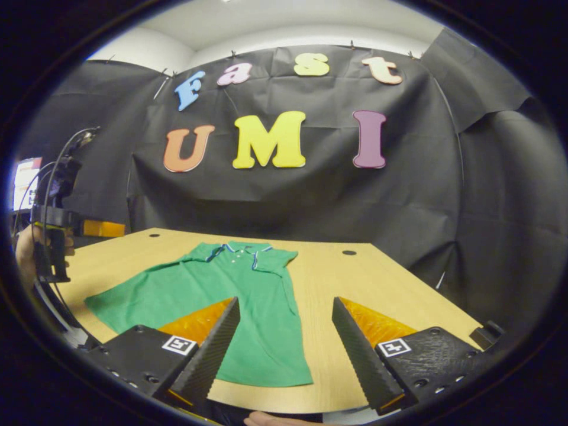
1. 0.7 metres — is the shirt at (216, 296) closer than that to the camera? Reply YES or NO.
YES
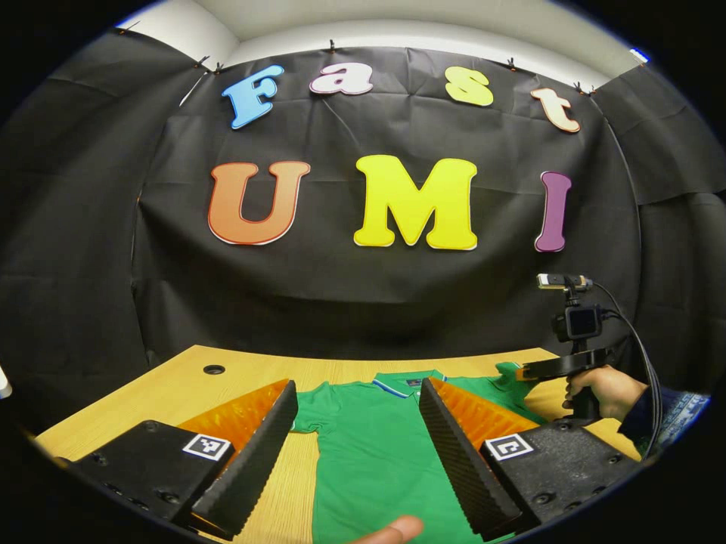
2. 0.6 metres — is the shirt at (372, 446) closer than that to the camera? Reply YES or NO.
YES
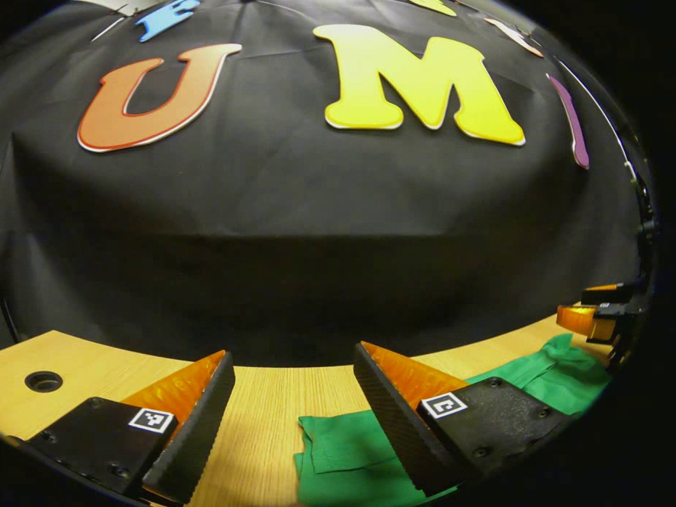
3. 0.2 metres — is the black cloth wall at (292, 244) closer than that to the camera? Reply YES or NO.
NO
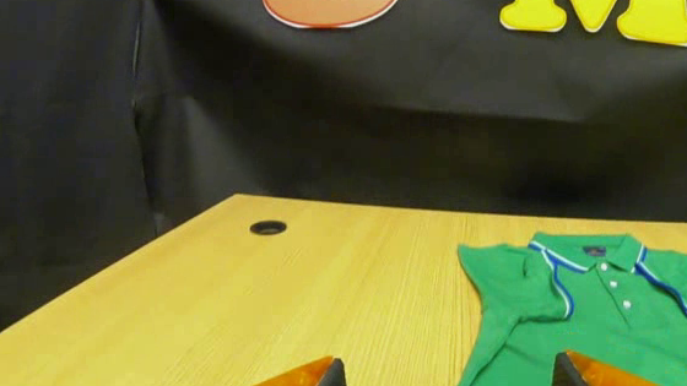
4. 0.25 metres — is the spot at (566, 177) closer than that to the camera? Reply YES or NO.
NO
